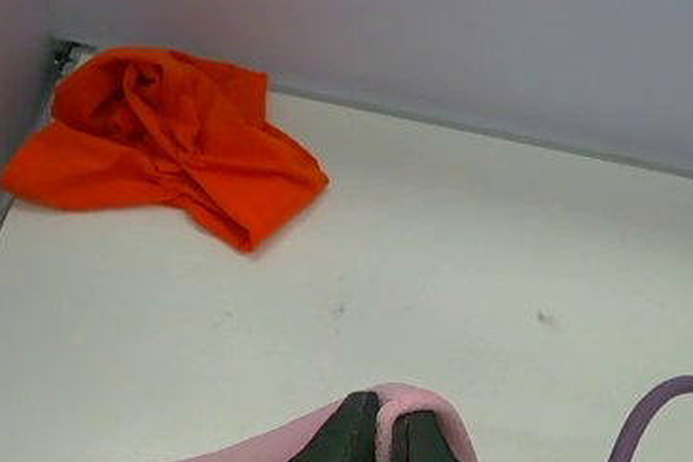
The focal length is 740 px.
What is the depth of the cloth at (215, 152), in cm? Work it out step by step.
Real span ~ 24.5 cm
Edges: (53, 116), (326, 178)
Span in pixels = sqrt((326 - 53)**2 + (178 - 116)**2) = 280 px
Depth = focal length * real span / span in pixels = 740 * 24.5 / 280 = 64.8 cm
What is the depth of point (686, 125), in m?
0.864
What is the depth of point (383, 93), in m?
0.829
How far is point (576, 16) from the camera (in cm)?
75.8
